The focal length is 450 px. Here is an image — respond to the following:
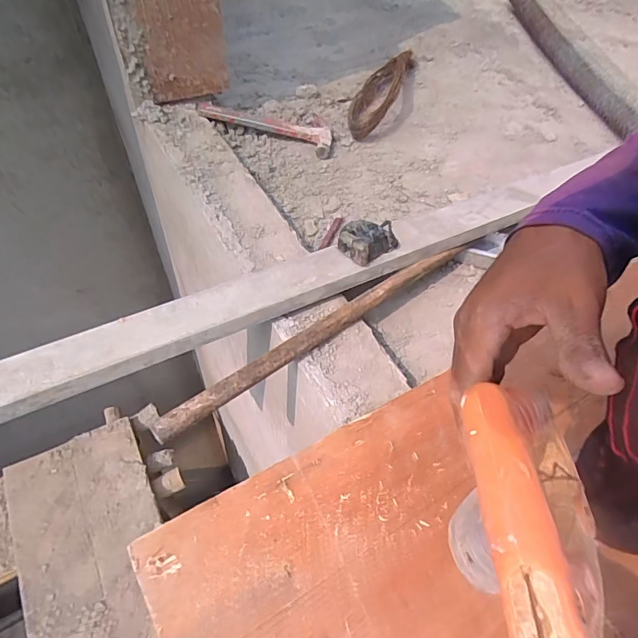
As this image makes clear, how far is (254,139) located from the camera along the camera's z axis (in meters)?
0.942

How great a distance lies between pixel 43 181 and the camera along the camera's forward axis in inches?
51.17

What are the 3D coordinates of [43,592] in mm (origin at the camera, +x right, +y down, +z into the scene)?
(-848, 845, 1411)

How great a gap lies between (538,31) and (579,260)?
1.324m

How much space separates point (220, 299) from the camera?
612 mm

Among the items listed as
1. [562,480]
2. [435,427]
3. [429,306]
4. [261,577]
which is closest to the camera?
[562,480]

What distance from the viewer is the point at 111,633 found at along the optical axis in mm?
1378

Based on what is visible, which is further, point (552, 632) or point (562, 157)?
point (562, 157)

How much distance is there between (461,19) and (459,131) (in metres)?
0.571

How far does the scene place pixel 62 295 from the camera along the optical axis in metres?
1.595

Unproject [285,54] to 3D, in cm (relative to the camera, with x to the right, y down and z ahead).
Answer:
(-8.7, -70.1, 120.1)

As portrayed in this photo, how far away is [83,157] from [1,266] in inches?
17.58

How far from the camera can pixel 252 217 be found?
75.8 cm

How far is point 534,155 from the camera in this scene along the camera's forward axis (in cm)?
100.5

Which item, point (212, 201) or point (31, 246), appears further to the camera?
point (31, 246)

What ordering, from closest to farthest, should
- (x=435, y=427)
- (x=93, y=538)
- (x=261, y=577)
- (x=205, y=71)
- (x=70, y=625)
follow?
(x=261, y=577), (x=435, y=427), (x=205, y=71), (x=70, y=625), (x=93, y=538)

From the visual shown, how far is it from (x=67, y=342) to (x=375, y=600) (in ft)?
1.488

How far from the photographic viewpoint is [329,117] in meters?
1.023

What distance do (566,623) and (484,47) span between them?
1428mm

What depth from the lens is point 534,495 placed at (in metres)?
0.192

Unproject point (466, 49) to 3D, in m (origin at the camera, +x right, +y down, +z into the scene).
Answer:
(0.403, -0.735, 1.228)

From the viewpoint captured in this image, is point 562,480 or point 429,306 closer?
point 562,480

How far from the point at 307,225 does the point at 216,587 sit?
585mm
